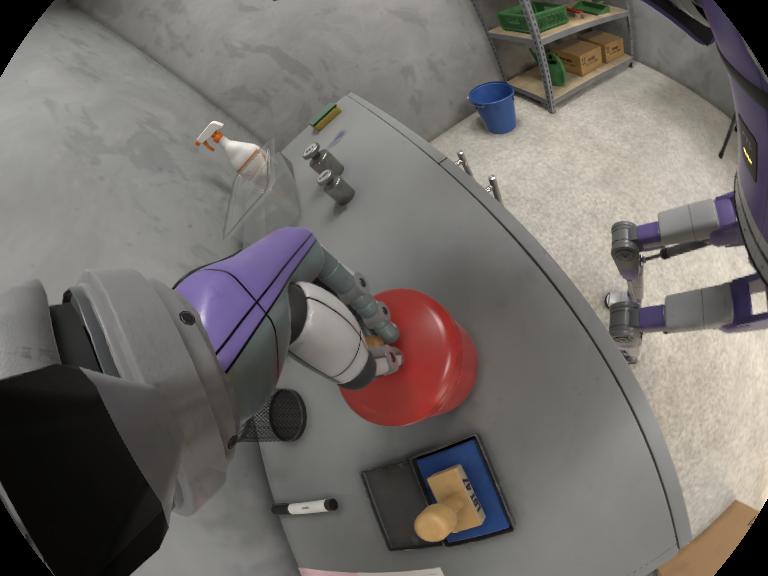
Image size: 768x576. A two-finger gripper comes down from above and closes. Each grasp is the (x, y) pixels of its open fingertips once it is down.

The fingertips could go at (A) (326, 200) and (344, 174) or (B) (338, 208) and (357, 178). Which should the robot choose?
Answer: A

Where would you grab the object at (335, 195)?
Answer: [[324, 199], [347, 174]]

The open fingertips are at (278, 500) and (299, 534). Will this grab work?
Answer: No

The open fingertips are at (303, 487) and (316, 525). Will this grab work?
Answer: Yes

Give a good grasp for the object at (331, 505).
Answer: [[299, 495], [307, 518]]

